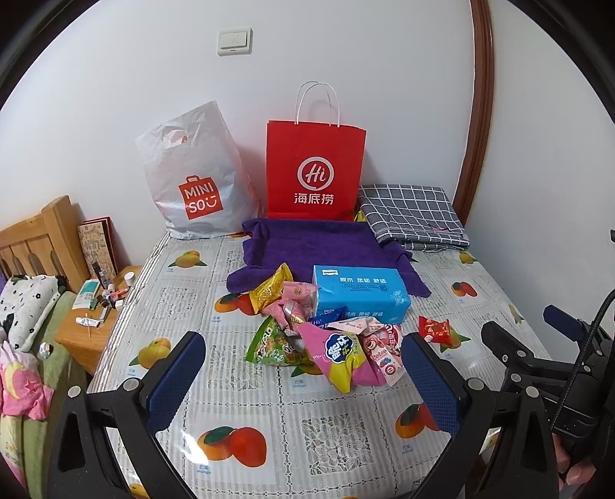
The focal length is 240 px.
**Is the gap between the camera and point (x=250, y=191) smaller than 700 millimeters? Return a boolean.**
true

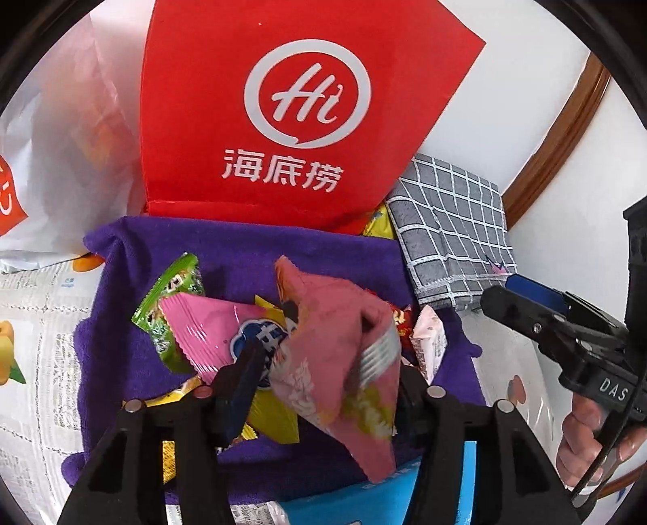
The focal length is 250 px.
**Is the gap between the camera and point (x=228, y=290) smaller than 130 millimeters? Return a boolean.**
false

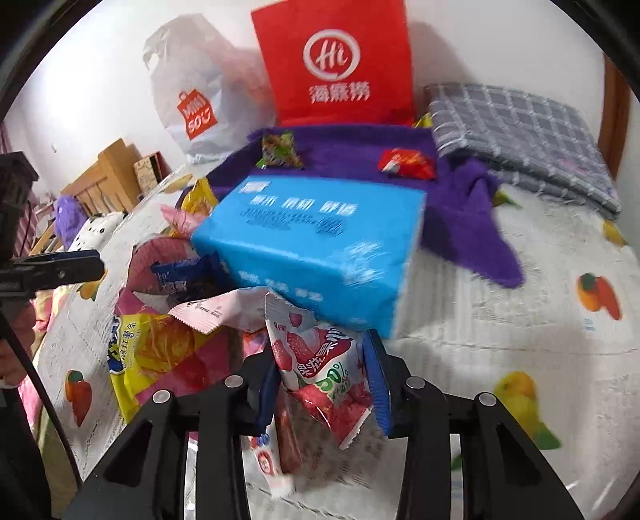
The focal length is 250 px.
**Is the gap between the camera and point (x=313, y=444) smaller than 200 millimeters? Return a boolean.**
true

